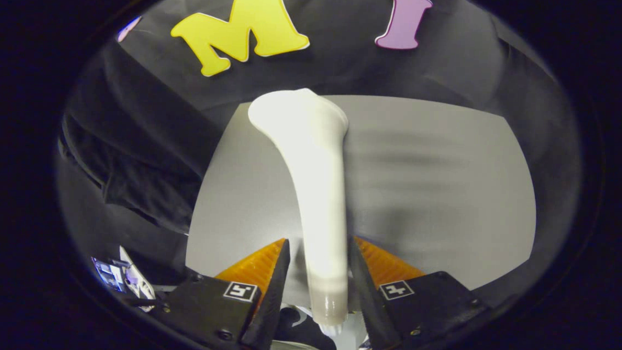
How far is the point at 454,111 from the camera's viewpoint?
0.173 metres

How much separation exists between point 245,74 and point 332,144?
0.518 metres

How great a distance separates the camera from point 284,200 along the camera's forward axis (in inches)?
7.13

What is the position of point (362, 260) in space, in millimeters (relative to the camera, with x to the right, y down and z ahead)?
(32, 64, 98)

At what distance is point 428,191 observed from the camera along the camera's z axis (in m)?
0.142

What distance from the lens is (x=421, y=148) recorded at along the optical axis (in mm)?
164

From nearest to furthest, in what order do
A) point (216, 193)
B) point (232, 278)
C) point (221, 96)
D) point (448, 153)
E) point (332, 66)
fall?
1. point (232, 278)
2. point (448, 153)
3. point (216, 193)
4. point (332, 66)
5. point (221, 96)

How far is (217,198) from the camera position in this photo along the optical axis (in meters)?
0.205

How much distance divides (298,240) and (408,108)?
22.6 cm

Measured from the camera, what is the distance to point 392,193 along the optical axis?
0.152 meters

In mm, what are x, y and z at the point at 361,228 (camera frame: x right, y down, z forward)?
(44, 54, 146)

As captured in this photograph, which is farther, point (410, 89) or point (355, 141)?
point (410, 89)

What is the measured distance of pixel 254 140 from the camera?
23.1cm

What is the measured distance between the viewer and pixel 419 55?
1.177ft

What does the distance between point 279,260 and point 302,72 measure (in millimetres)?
586

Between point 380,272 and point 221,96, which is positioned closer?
point 380,272

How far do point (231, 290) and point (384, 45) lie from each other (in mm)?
662
